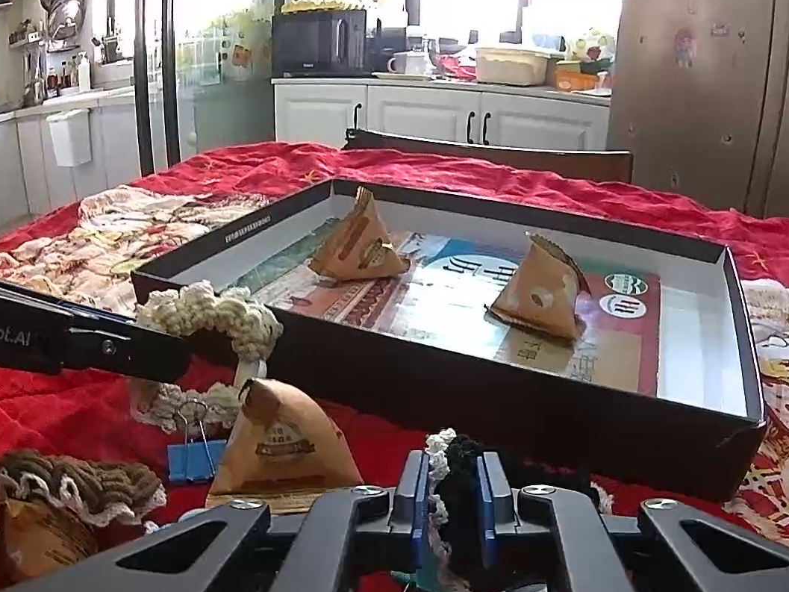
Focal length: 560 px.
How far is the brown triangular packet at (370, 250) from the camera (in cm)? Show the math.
Actual size ≈ 5.1 cm
Opposite edges: (336, 227), (402, 272)
Apparent size = √((402 − 336)² + (272 − 227)²) = 80 px
Distance = focal length × actual size ÷ apparent size = 560 × 5.1 ÷ 80 = 35.7 cm
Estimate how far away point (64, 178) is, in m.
2.526
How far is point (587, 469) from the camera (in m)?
0.213
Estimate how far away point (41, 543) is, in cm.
12.3
